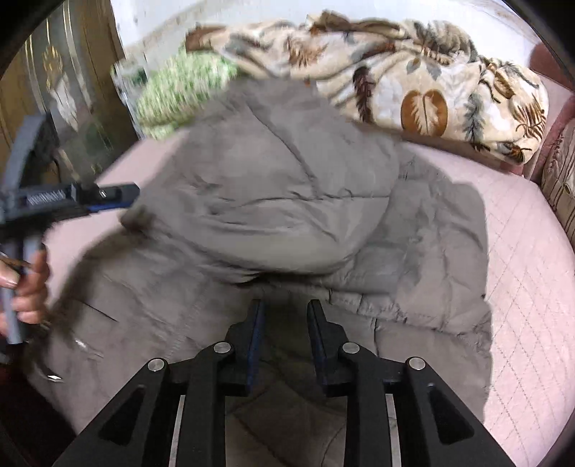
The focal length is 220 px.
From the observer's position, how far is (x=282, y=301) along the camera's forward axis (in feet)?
0.56

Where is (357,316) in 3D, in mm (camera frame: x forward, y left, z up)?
(152, -54, -52)

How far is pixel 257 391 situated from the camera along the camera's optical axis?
0.400 feet

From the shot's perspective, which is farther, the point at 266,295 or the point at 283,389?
the point at 266,295

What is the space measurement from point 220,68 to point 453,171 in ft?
1.86

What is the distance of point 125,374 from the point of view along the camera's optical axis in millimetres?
129

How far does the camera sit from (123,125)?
762 mm

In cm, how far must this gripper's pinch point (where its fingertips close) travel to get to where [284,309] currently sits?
3.7

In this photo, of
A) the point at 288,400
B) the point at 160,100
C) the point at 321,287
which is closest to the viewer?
the point at 288,400

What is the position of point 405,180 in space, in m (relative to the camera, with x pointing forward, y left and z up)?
(0.220, -0.141, 0.075)

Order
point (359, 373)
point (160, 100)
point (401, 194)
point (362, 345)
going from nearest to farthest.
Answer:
point (359, 373), point (362, 345), point (401, 194), point (160, 100)

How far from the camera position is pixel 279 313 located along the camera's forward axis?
163mm

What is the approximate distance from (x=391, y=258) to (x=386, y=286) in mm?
24

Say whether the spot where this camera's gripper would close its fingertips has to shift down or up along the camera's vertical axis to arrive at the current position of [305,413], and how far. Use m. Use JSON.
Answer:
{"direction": "down", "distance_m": 0.067}

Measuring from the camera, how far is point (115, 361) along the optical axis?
0.14 metres

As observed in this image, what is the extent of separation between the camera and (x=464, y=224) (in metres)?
0.16

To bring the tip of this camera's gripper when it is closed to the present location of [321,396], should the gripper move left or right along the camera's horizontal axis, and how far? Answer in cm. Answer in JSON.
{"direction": "right", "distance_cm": 2.2}

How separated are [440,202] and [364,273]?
0.13 m

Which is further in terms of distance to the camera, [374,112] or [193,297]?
[374,112]

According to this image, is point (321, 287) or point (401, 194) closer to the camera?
point (321, 287)

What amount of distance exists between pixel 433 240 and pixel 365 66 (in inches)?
17.04

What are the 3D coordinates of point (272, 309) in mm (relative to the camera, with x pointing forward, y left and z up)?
(166, 9, -49)

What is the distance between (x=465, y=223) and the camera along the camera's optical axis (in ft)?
0.53

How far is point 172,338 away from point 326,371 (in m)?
0.13

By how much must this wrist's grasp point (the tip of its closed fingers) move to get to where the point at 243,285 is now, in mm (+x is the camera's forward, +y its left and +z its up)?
(55, 35, 3)

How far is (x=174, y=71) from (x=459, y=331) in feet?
2.74

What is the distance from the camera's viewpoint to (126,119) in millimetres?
757
